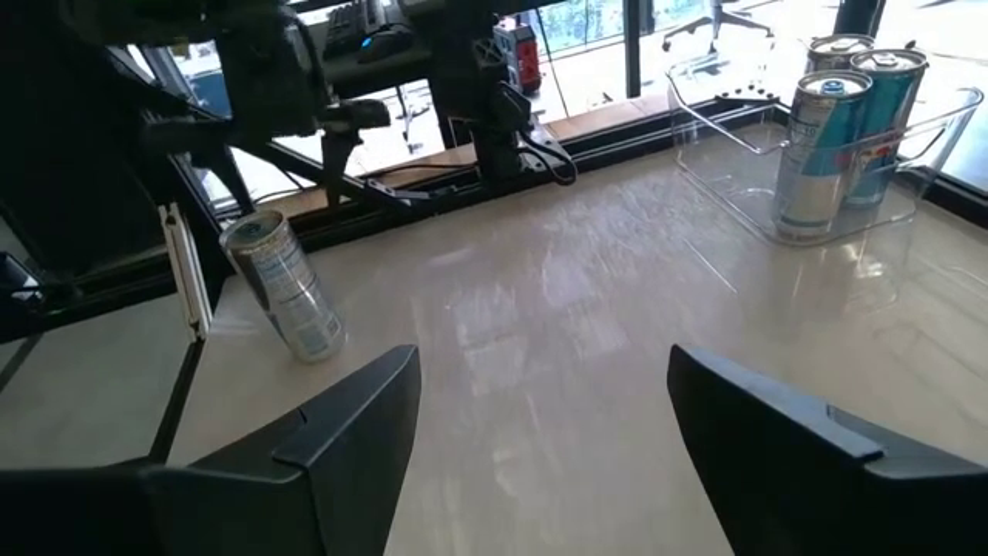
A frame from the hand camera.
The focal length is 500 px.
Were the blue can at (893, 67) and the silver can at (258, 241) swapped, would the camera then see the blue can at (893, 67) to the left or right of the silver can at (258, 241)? Left
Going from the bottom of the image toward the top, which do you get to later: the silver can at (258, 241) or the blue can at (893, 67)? The blue can
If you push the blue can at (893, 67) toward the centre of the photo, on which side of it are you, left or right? Right
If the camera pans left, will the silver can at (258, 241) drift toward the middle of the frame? Yes
